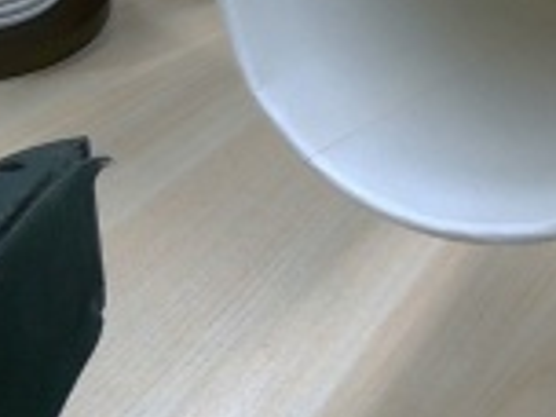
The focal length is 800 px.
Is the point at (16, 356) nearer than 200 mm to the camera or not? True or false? True
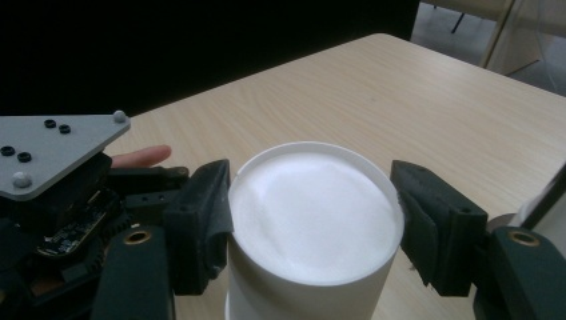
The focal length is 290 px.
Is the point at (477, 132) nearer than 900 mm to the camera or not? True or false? True
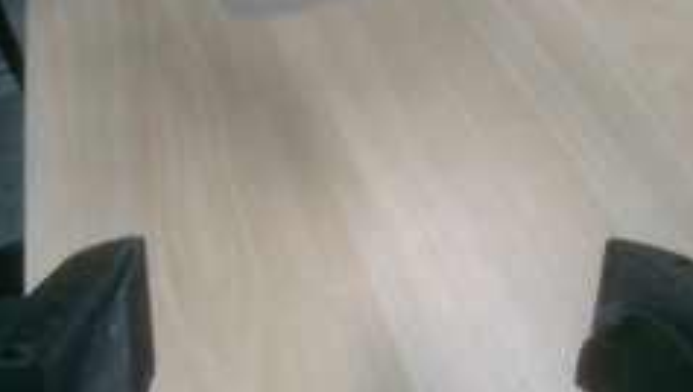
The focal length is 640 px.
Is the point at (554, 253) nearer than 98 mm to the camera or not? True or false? False
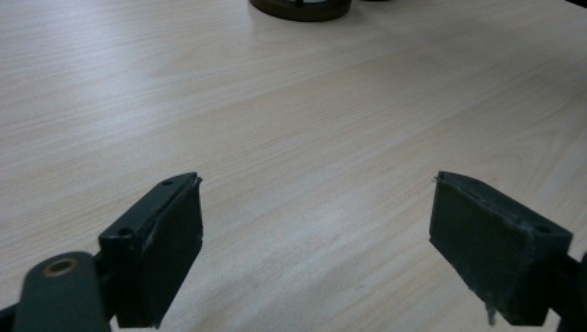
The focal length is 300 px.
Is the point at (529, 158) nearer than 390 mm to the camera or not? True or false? True
